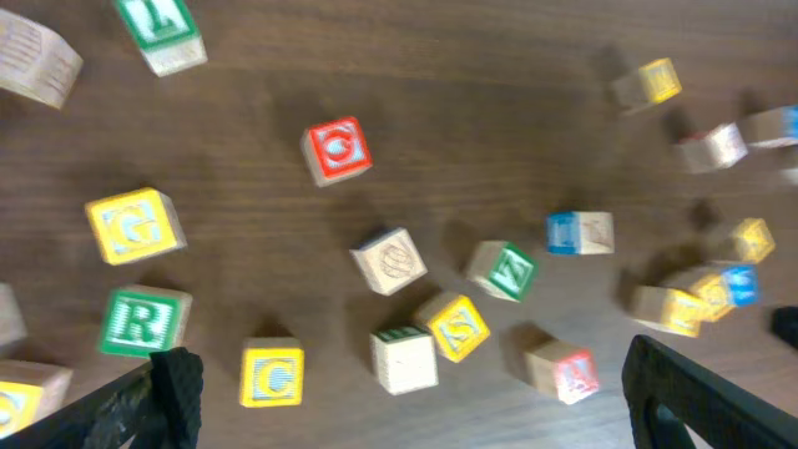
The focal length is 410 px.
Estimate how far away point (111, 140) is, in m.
0.226
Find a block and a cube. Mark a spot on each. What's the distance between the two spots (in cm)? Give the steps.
Block: pixel (134, 222), depth ≈ 20.0 cm
Cube: pixel (272, 363), depth ≈ 21.6 cm
Offset in the image plane ≈ 9.9 cm
Depth offset = 21.6 − 20.0 = 1.6 cm
Total distance = √(offset in the image plane² + depth offset²) = √(9.9² + 1.6²) = 10.0 cm
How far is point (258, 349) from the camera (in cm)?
21.5
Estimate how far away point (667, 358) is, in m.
0.074
